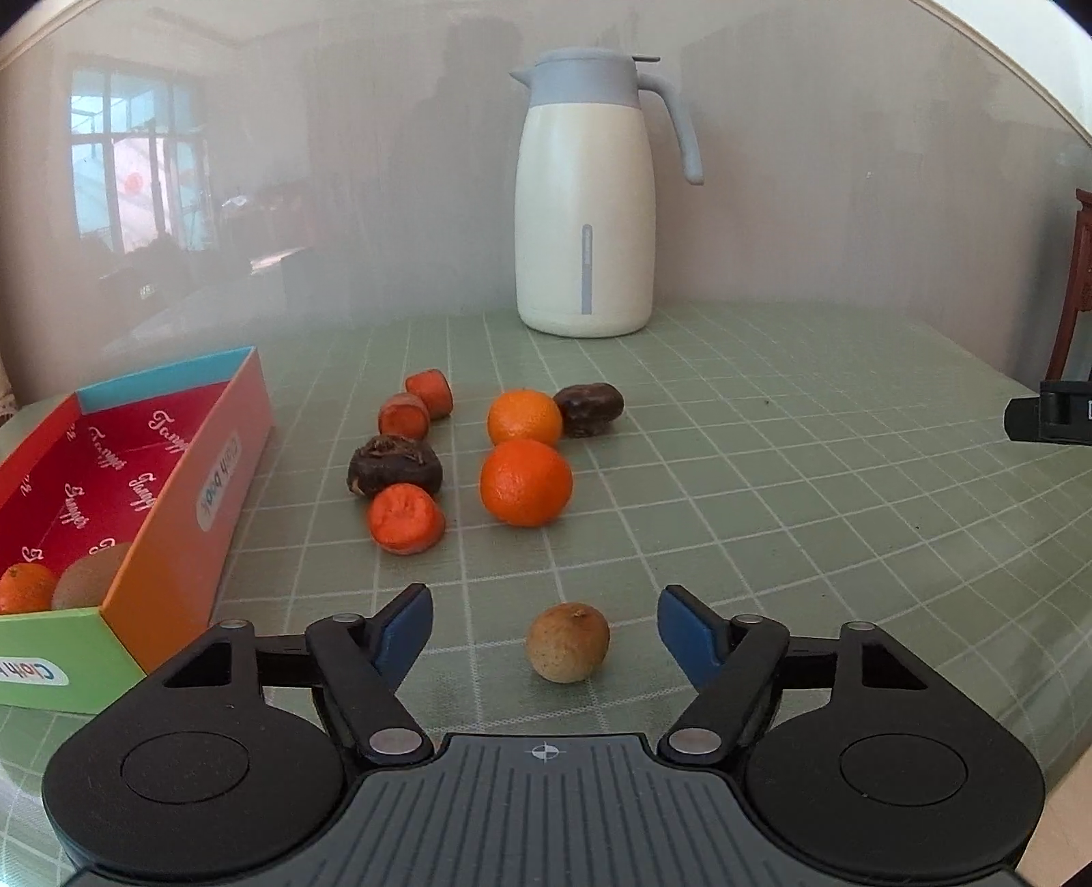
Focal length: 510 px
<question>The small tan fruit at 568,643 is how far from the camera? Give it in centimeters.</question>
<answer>14.9 centimeters</answer>
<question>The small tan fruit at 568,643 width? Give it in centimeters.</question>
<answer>2.6 centimeters</answer>
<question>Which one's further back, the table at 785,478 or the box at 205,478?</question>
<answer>The table</answer>
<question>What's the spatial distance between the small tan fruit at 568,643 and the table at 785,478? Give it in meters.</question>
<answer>0.171 meters</answer>
